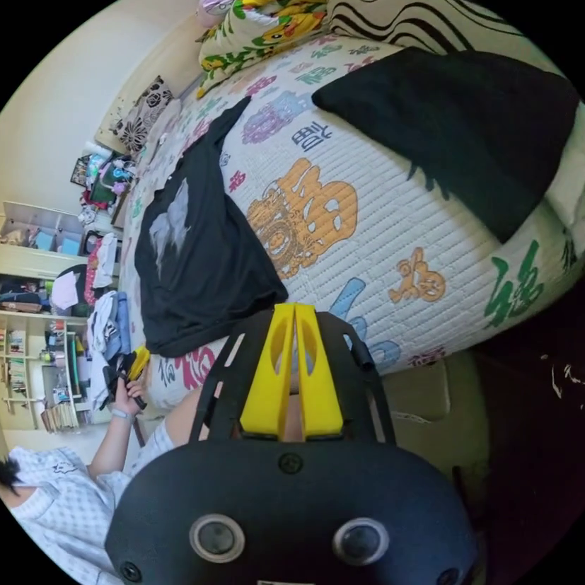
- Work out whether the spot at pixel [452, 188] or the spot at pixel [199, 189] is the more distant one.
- The spot at pixel [199, 189] is the farther one.
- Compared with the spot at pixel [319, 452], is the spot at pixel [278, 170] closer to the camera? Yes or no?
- no
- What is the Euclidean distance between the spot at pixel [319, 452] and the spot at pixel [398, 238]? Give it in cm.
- 18 centimetres or so.
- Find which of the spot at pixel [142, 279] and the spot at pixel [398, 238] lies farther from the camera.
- The spot at pixel [142, 279], it's more distant.
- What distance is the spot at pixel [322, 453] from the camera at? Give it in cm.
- Close to 4 centimetres.
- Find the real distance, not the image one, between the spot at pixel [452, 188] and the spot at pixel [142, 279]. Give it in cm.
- Estimated: 66 centimetres.
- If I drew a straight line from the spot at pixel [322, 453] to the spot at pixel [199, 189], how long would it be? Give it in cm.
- I'd say 45 centimetres.
